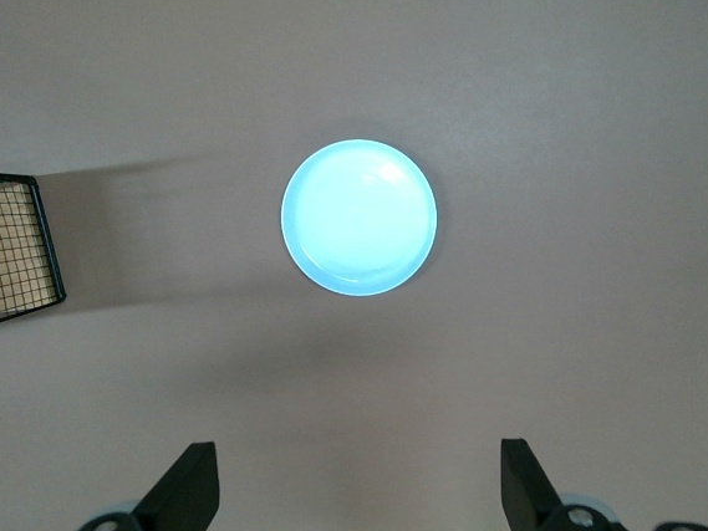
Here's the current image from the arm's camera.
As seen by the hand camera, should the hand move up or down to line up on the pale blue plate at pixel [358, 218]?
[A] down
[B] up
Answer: [B] up
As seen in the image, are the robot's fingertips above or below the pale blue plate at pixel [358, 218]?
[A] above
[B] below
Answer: [B] below
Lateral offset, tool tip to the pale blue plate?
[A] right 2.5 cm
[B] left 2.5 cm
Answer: [B] left 2.5 cm
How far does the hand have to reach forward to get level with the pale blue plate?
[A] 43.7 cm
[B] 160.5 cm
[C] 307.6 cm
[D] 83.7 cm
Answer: [A] 43.7 cm
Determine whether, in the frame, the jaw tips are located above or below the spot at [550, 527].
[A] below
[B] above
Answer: [B] above
